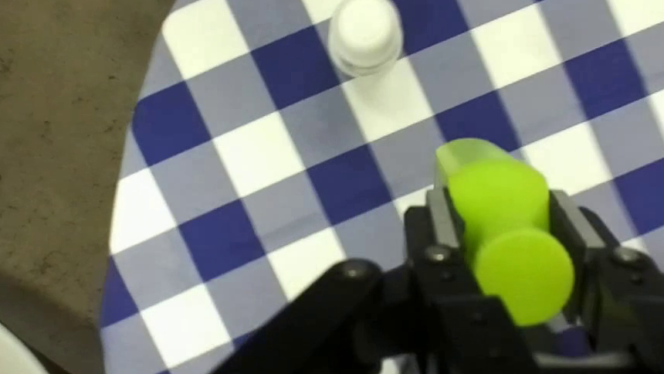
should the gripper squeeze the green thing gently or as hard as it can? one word gently
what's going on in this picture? a black gripper is holding a bright green object with a round end over a blue and white checkered tablecloth, with a small white-topped container standing nearby.
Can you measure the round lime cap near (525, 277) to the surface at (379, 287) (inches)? approx. 1.5 inches
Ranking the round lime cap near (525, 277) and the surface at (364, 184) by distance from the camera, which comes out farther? the surface at (364, 184)
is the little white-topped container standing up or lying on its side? standing upright
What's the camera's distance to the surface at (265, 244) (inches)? approx. 14.4 inches
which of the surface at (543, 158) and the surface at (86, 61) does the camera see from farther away the surface at (86, 61)
